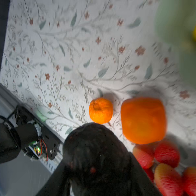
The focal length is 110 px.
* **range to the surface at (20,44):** 36 cm
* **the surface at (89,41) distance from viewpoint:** 25 cm
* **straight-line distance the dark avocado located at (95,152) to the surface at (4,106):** 53 cm
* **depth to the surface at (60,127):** 32 cm
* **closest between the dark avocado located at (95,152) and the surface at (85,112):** the dark avocado located at (95,152)
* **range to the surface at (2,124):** 28 cm
